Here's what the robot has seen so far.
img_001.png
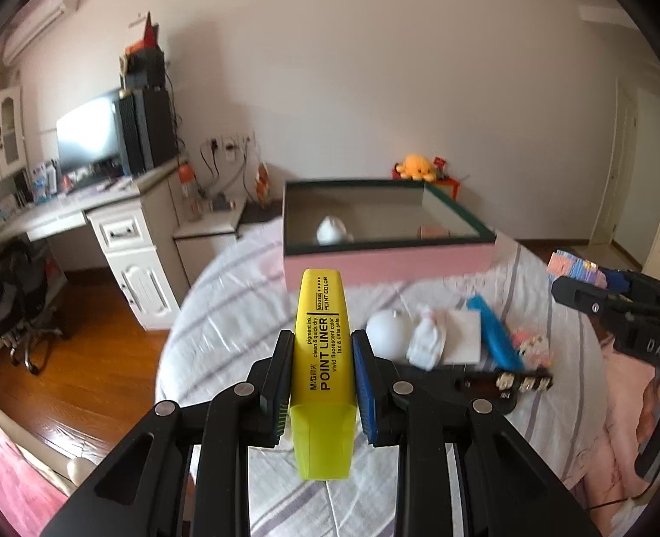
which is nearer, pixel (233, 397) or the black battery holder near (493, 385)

Pixel (233, 397).

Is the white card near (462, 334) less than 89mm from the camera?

No.

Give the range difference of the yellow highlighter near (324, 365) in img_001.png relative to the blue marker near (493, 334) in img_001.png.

-115mm.

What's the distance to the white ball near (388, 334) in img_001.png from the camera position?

202mm.

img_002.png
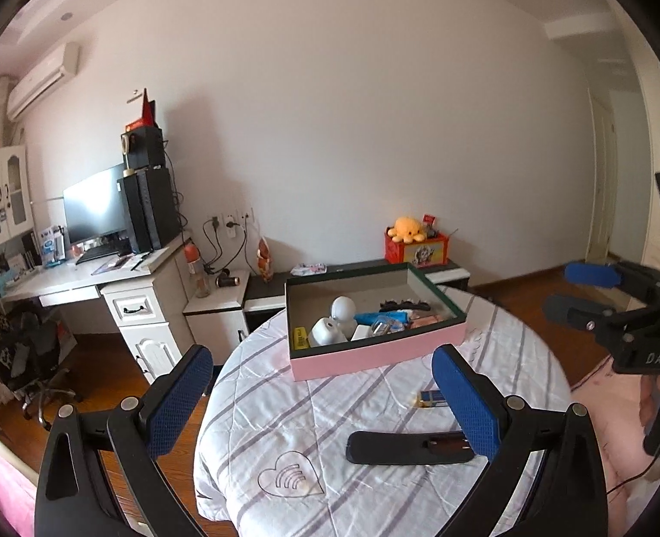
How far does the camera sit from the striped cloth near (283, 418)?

292mm.

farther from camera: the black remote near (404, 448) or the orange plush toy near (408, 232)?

The orange plush toy.

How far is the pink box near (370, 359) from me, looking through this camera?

363mm.

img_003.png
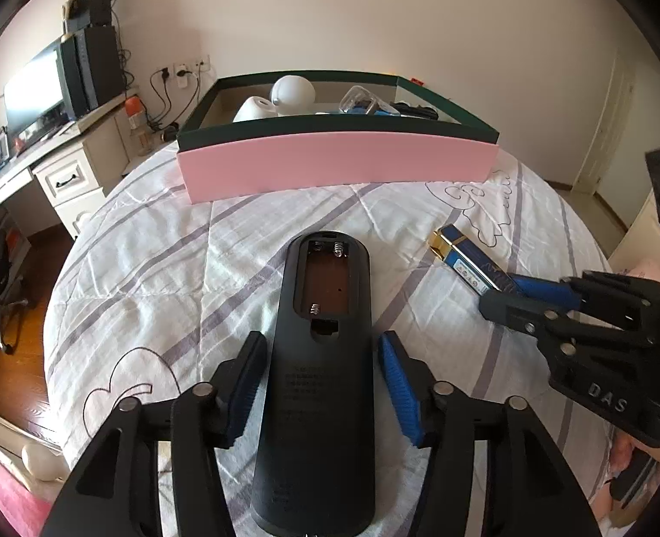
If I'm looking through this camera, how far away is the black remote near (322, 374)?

92mm.

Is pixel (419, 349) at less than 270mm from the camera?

Yes.

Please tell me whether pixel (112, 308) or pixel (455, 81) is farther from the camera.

Pixel (455, 81).

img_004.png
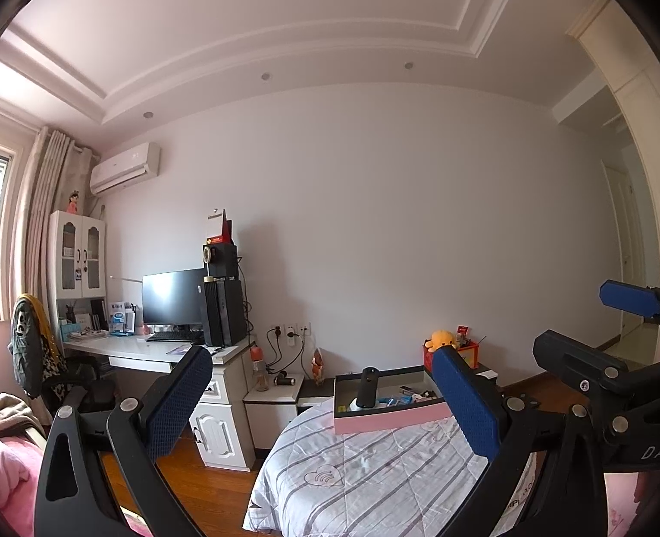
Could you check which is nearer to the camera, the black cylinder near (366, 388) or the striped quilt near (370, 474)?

The striped quilt.

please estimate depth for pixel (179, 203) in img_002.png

1245mm.

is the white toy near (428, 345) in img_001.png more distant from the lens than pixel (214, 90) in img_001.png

No.

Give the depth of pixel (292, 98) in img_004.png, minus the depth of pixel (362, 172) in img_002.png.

397mm.

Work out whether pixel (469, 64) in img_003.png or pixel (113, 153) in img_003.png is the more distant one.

Pixel (469, 64) in img_003.png.

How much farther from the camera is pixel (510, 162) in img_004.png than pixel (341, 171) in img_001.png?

345mm.

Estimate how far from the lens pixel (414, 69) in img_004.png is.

1560mm.

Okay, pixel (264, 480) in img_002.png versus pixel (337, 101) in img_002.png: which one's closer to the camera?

Pixel (264, 480) in img_002.png.

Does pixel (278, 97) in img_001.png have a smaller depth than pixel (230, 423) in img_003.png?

No.

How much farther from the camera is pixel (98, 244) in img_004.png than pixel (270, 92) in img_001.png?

625mm.

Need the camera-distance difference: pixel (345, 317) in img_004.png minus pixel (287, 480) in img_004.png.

1292mm.

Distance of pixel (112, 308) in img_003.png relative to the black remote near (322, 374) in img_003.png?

123mm.

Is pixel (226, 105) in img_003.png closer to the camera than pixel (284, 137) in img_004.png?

Yes.

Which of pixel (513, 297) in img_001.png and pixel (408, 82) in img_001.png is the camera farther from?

Pixel (408, 82) in img_001.png.

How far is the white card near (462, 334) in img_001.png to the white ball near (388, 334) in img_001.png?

72mm.

